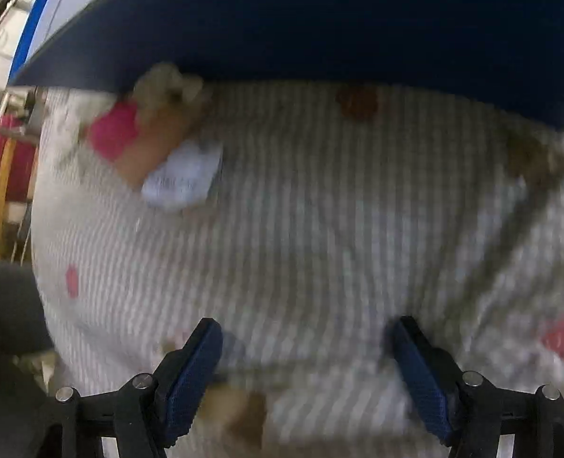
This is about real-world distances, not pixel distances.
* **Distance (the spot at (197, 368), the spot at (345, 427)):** 0.059 metres
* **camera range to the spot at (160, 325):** 0.128 metres
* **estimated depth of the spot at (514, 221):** 0.079 metres
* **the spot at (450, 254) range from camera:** 0.091 metres
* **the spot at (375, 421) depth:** 0.086 metres
